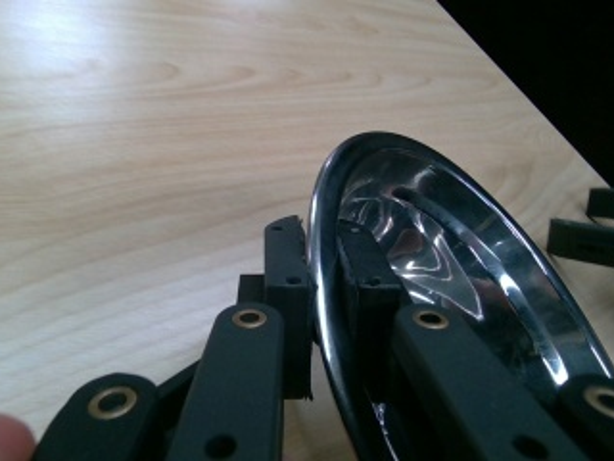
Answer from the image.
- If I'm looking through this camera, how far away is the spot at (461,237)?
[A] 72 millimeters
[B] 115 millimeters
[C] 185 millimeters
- C
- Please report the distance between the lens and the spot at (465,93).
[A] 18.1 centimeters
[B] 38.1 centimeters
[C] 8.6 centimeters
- B
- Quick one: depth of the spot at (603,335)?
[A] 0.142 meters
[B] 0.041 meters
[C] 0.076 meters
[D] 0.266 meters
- D
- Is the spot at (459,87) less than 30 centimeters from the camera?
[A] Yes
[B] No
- B
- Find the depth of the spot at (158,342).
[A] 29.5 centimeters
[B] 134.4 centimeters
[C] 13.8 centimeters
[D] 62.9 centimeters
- C
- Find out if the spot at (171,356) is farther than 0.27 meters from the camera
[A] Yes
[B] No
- B
